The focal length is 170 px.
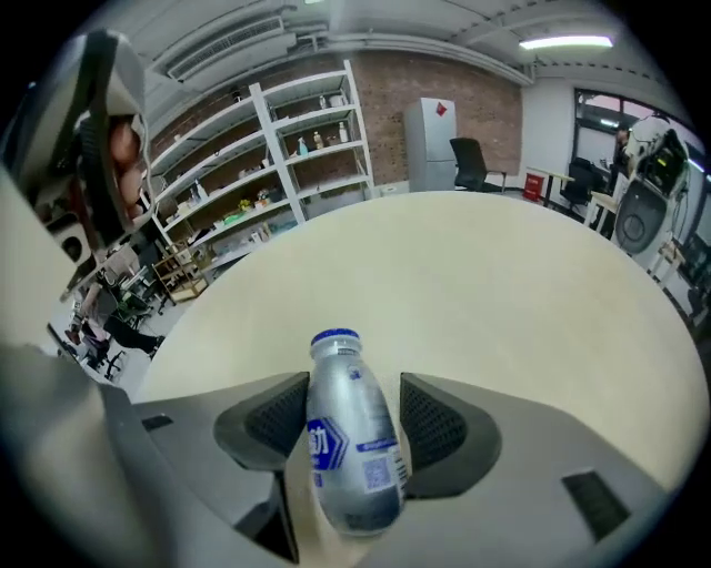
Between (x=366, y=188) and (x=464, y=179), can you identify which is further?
(x=366, y=188)

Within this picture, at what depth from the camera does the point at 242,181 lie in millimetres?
1429

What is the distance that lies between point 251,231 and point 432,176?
2.666 m

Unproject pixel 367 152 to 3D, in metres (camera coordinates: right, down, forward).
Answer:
(0.133, -1.472, 1.547)

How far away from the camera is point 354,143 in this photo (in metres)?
1.452

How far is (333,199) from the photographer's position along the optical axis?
2322 mm

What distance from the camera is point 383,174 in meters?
2.212

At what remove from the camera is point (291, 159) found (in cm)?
145.0

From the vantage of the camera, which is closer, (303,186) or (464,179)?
(464,179)

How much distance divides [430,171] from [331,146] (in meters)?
1.276

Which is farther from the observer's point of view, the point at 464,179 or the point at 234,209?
the point at 234,209

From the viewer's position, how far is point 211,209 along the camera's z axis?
1.851m

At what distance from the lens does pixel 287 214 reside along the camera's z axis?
2206 millimetres

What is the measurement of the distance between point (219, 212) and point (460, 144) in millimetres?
3141

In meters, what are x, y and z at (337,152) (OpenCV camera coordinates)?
(-0.242, -1.823, 1.912)

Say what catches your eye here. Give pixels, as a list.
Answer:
- bottle (350,444)

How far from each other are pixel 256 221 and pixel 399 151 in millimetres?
2323

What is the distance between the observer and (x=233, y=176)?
173.4 cm
